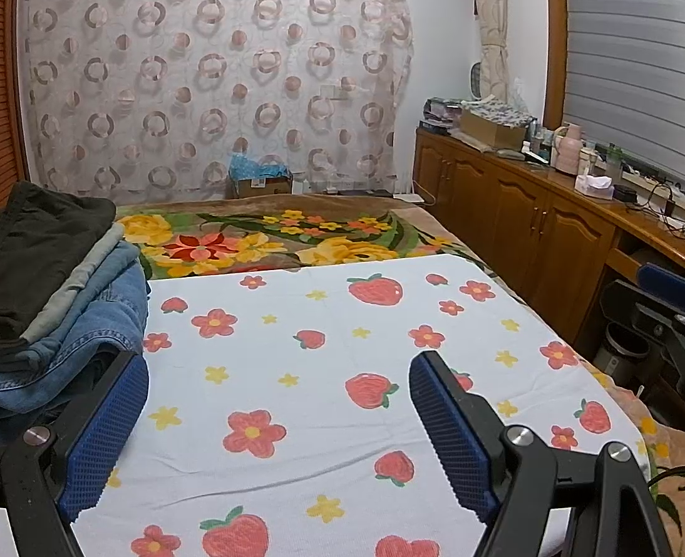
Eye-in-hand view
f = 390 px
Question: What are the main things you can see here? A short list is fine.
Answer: Folded clothes, printed sheet, floral blanket, curtain, wooden cabinets, window blind, gripper jaws

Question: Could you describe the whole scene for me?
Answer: A room seen past two dark gripper jaws with blue pads, with a white sheet printed with fruit and flowers spread over a colorful floral blanket. A stack of folded clothes sits on the left, and a sheer curtain with circles hangs at the back. Along the right, a wooden cabinet holds assorted items beneath a window with a grey blind.

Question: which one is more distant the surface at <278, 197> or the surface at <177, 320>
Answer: the surface at <278, 197>

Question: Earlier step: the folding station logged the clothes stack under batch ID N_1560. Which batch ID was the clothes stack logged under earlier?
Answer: The clothes stack was logged under batch ID N_1560.

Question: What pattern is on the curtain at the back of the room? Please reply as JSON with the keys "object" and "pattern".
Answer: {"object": "curtain", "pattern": "rings and solid dots"}

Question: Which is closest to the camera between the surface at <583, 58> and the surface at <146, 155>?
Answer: the surface at <583, 58>

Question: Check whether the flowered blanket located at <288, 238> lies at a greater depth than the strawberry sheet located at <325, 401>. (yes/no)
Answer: yes

